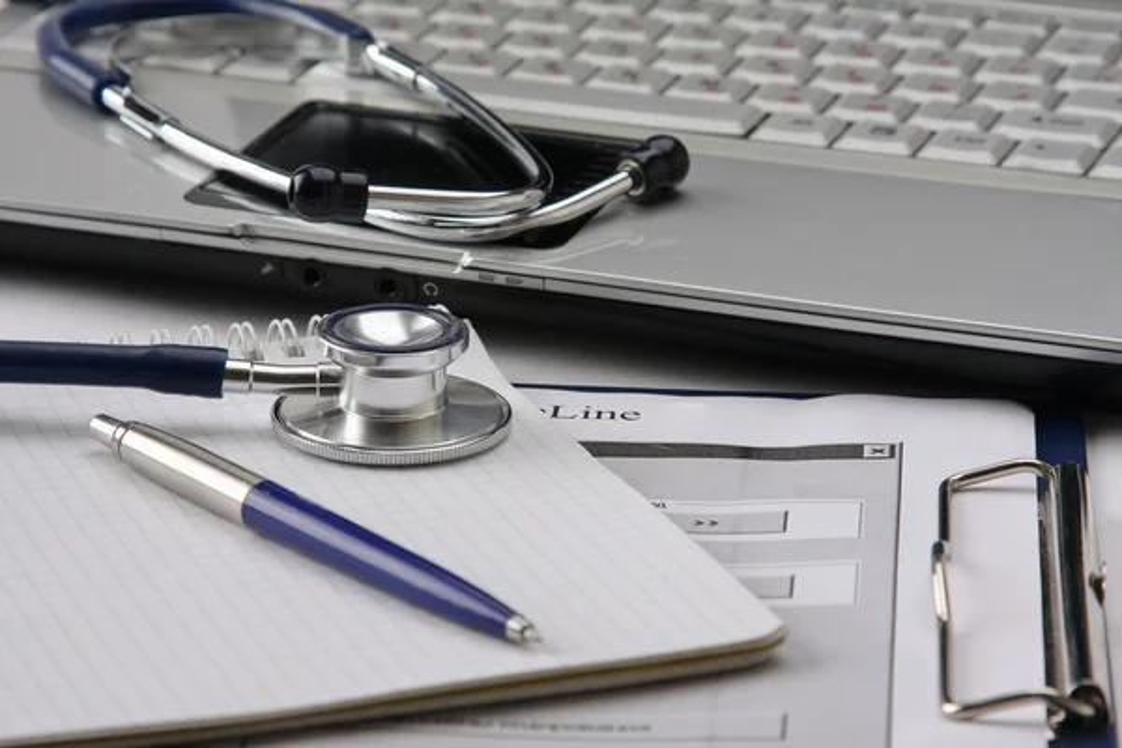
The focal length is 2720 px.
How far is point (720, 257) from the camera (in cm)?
73.0
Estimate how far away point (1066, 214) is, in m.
0.76
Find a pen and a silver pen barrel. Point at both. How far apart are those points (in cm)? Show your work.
Pen: pixel (303, 526), depth: about 60.9 cm
Silver pen barrel: pixel (178, 466), depth: about 63.8 cm
Offset in the image plane: about 3.4 cm
Depth offset = 63.8 - 60.9 = 2.9 cm
Total distance = sqrt(offset in the image plane^2 + depth offset^2) = sqrt(3.4^2 + 2.9^2) = 4.5 cm
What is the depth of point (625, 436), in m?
0.69
